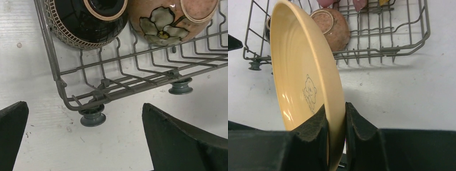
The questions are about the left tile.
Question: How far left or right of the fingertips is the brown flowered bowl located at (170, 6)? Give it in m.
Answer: 0.099 metres to the right

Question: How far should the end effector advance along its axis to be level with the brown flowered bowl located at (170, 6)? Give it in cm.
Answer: 13.8 centimetres

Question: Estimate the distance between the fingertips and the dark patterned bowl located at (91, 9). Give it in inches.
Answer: 4.1 inches

